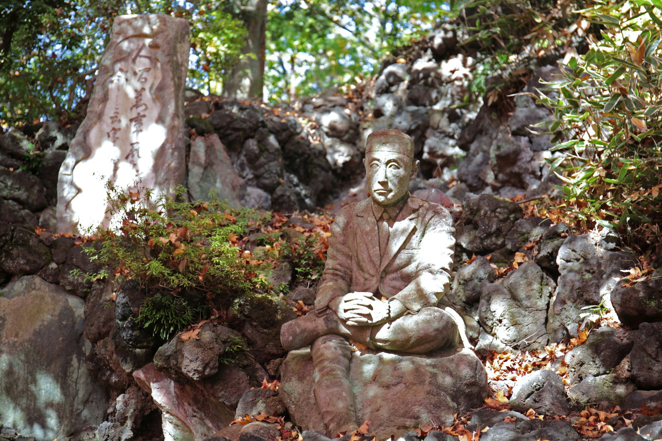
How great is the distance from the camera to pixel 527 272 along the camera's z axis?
6074 millimetres

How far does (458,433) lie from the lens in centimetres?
396

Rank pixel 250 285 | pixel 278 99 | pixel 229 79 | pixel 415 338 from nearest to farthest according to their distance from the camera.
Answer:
1. pixel 415 338
2. pixel 250 285
3. pixel 229 79
4. pixel 278 99

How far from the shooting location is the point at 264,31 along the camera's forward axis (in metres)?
12.2

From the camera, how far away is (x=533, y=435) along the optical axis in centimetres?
370

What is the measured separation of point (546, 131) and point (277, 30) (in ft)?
32.0

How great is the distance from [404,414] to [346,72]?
1323cm

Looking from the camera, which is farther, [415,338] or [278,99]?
[278,99]

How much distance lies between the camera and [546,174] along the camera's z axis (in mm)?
8367

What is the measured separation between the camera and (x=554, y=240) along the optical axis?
6188 millimetres

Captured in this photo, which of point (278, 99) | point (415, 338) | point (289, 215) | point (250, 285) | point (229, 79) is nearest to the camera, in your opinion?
point (415, 338)

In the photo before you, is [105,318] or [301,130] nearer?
[105,318]

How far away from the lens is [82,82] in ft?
30.9

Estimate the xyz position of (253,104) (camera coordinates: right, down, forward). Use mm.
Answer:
(-1297, -1940, 10047)

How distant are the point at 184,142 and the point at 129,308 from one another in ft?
10.2

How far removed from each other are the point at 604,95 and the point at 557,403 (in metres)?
3.10

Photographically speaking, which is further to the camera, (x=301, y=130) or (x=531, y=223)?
(x=301, y=130)

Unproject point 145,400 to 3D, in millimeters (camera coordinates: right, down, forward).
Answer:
(-1821, 1772, 5883)

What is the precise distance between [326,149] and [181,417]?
6.25 metres

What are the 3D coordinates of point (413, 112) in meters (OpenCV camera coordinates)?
(1.46, -1.92, 10.61)

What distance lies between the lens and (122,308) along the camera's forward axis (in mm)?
5500

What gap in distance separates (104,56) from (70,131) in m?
1.28

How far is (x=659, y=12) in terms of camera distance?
6.08m
